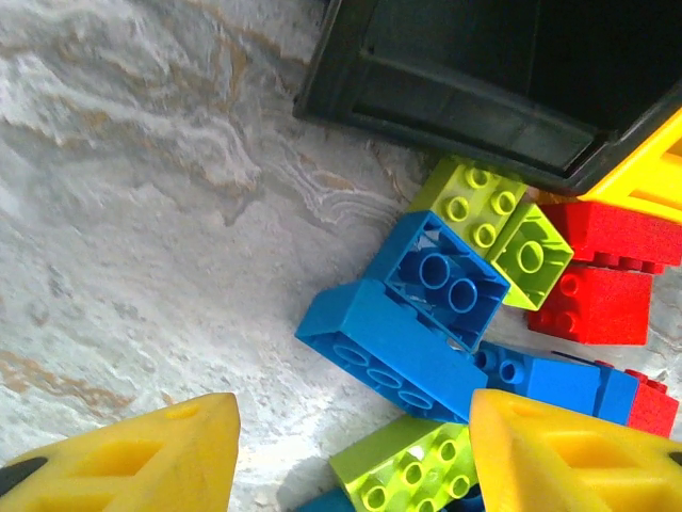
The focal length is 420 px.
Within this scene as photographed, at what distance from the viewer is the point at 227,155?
145mm

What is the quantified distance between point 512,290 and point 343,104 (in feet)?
0.328

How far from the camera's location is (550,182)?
158 mm

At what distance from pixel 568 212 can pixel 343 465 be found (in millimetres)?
139

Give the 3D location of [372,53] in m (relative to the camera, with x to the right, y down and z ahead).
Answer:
(0.007, -0.056, 0.115)

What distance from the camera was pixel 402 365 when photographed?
13.5 centimetres

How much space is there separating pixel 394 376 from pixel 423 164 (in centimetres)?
8.7

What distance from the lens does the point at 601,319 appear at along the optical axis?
17.4 centimetres

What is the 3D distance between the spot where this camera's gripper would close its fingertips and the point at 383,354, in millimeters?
41

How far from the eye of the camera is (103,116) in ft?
0.429

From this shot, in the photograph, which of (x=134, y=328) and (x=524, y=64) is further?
(x=524, y=64)

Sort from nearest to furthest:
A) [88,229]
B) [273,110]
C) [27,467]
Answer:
1. [27,467]
2. [88,229]
3. [273,110]

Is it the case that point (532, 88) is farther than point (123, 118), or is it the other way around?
point (532, 88)

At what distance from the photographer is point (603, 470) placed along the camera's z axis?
0.188 ft

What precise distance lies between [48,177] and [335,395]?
0.123 meters

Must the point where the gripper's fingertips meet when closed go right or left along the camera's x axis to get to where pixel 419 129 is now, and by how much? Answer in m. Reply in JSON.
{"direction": "right", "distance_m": 0.022}

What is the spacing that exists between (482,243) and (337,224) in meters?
0.056

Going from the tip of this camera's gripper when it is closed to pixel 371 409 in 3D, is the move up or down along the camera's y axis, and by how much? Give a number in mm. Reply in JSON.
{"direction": "down", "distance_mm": 27}

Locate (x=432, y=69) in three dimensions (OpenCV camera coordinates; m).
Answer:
(0.026, -0.056, 0.124)

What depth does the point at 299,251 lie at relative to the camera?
156 millimetres

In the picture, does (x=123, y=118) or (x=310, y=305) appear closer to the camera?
(x=123, y=118)

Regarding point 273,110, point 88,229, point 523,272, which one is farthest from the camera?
point 523,272

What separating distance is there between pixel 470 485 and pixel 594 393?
65 mm

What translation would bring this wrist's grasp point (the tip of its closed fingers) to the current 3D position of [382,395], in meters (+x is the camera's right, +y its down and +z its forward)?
(0.013, 0.019, 0.071)

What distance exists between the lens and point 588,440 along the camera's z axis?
0.225ft

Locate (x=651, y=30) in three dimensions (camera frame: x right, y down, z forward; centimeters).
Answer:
(10.4, -7.7, 14.1)

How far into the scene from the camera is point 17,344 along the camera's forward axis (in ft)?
0.408
